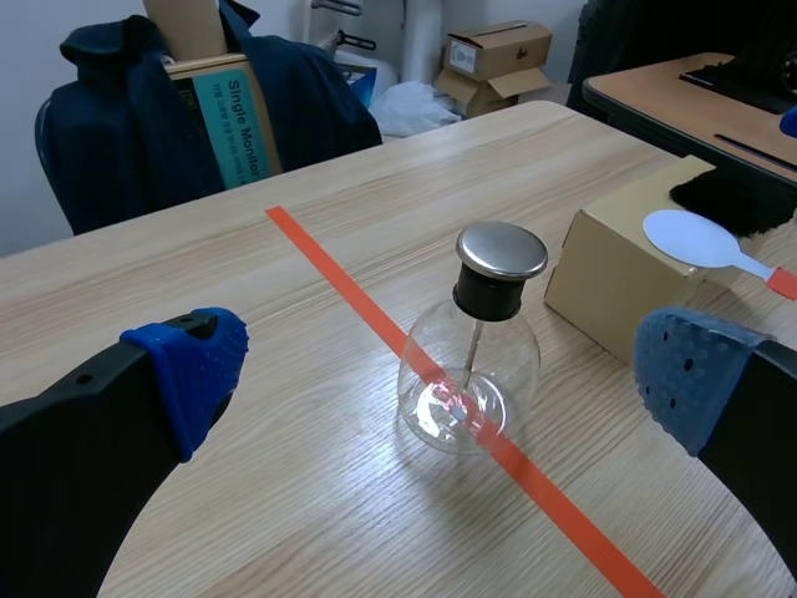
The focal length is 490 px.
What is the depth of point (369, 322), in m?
0.424
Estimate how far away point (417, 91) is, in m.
2.455
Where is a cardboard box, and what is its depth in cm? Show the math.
Position in the image: (222, 99)
Edges: (202, 130), (263, 99)
Span in pixels = √((263 − 202)² + (130 − 99)²) = 68 px
Actual span ≈ 8.3 cm
Depth = focal length × actual span ÷ span in pixels = 490 × 8.3 ÷ 68 = 59.8 cm
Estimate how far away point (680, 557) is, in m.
0.300
